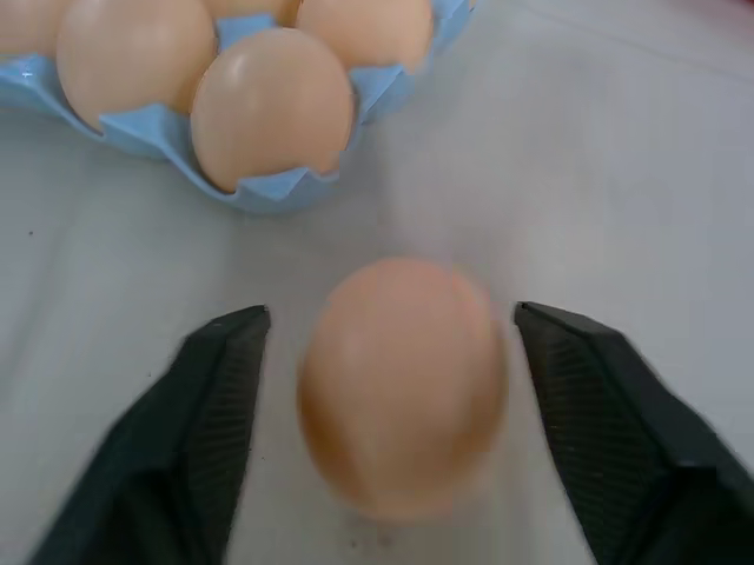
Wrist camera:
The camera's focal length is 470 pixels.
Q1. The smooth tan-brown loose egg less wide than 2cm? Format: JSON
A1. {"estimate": false}

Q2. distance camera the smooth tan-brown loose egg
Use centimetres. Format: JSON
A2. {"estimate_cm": 7.9}

